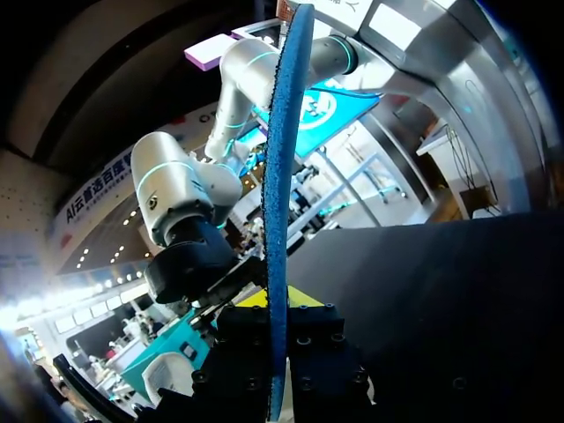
1. closer one? point x=390, y=252 / point x=154, y=212
point x=154, y=212
2. closer one? point x=382, y=333 / point x=316, y=147
point x=382, y=333
3. closer one? point x=339, y=156 / point x=408, y=212
point x=408, y=212
4. Point x=382, y=333 from point x=408, y=212, distance in mm?
2122
5. Can you measure point x=154, y=212 to point x=352, y=338 in mm?
303
6. How far away from the viewer does point x=352, y=338 sit in mm?
204
